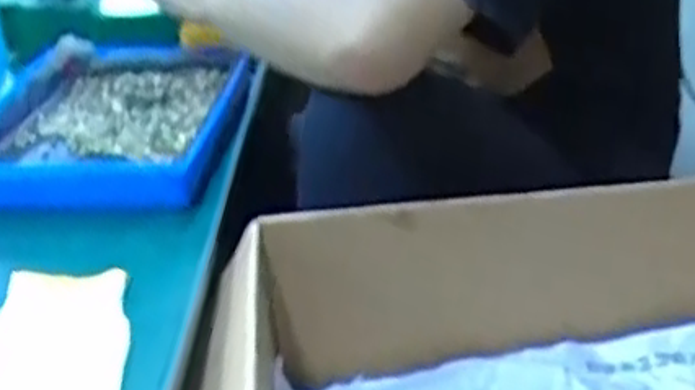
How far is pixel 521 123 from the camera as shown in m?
1.16

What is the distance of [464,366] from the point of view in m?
0.85

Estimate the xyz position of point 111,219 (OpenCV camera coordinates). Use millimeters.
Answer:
(-207, 22, 870)

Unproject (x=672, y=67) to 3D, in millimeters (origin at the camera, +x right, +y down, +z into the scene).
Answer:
(384, -150, 1159)

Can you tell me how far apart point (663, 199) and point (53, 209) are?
1.746 feet

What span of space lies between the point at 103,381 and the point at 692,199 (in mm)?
499

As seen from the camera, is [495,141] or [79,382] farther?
[495,141]

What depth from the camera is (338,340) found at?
91.6 centimetres

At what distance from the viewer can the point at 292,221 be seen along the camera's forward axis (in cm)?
83.4

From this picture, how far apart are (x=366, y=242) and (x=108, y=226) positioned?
0.23 metres

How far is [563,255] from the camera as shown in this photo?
0.90 metres

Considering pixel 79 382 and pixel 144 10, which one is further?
pixel 144 10

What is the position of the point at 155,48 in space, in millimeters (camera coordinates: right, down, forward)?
(-238, -182, 1237)

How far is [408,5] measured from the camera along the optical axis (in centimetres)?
96.1

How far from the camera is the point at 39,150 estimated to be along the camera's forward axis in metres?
1.01

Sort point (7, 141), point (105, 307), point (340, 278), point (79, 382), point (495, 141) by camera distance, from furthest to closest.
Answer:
1. point (495, 141)
2. point (7, 141)
3. point (340, 278)
4. point (105, 307)
5. point (79, 382)

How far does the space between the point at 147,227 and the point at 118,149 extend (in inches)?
6.92

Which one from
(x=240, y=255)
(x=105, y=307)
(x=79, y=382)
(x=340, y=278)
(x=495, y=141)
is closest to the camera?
(x=79, y=382)

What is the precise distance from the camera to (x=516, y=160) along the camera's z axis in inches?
48.04

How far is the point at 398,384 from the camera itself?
2.761ft

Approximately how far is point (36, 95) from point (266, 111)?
27.5 cm

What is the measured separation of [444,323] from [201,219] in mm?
255

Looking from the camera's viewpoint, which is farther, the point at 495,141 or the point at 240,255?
the point at 495,141
